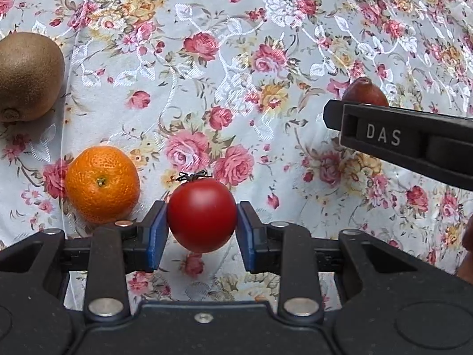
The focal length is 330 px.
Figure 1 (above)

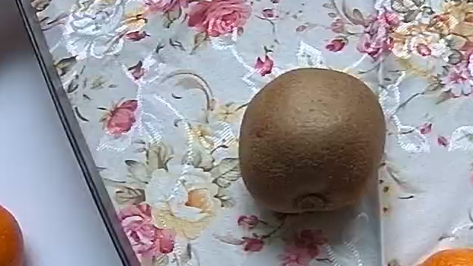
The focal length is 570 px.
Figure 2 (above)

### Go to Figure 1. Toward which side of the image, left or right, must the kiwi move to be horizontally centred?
right

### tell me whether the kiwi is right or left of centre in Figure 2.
right

